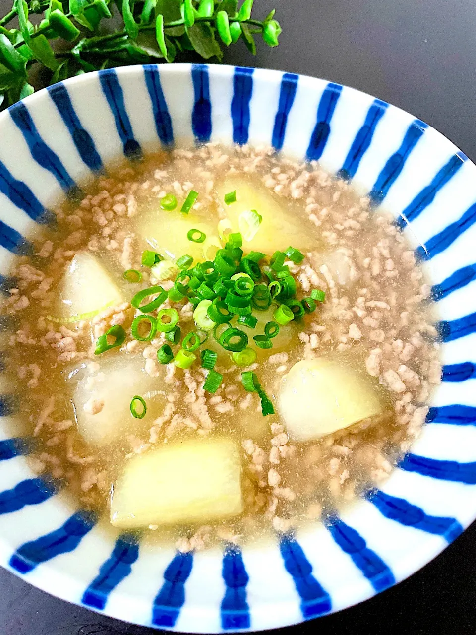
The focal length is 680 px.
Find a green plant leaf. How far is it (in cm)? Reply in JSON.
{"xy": [204, 40], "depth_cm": 28.5}
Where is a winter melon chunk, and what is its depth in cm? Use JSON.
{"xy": [179, 484], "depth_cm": 20.7}
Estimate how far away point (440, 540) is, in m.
0.187
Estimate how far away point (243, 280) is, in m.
0.226
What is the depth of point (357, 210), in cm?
26.4
